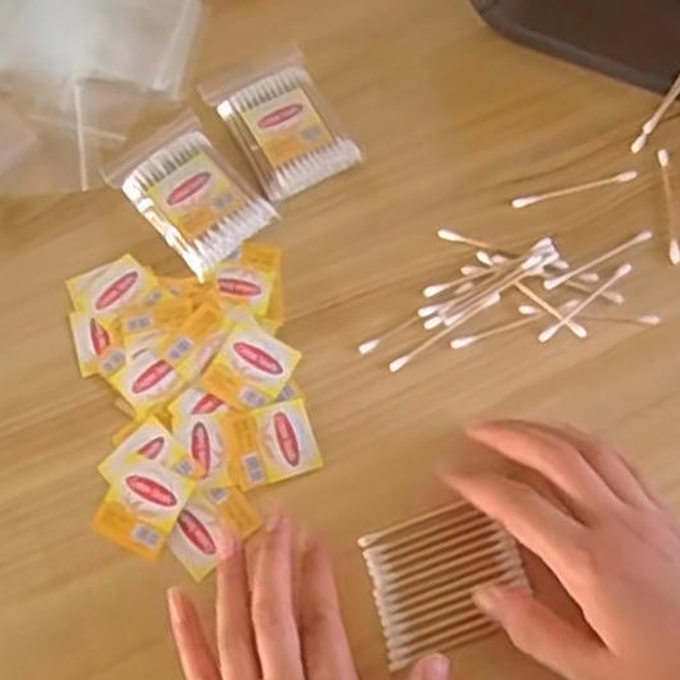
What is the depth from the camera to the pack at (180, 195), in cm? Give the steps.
Edges: (143, 140), (237, 251)
Actual size across the view ≈ 8.3 cm
Size in the image = √((237 − 143)² + (251 − 140)²) = 145 px
Focal length ≈ 950 px
Depth = focal length × actual size ÷ size in the image = 950 × 8.3 ÷ 145 = 54.4 cm
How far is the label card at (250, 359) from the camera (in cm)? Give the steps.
Edges: (274, 335), (228, 404)
Actual size across the view ≈ 4.4 cm
Size in the image = √((274 − 228)² + (404 − 335)²) = 83 px
Depth = focal length × actual size ÷ size in the image = 950 × 4.4 ÷ 83 = 50.4 cm
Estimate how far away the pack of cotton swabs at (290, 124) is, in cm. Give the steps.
Edges: (244, 64), (318, 184)
Actual size across the view ≈ 8.3 cm
Size in the image = √((318 − 244)² + (184 − 64)²) = 141 px
Depth = focal length × actual size ÷ size in the image = 950 × 8.3 ÷ 141 = 55.9 cm
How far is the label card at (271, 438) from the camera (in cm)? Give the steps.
Edges: (227, 466), (316, 440)
Actual size across the view ≈ 4.8 cm
Size in the image = √((316 − 227)² + (466 − 440)²) = 93 px
Depth = focal length × actual size ÷ size in the image = 950 × 4.8 ÷ 93 = 49.0 cm
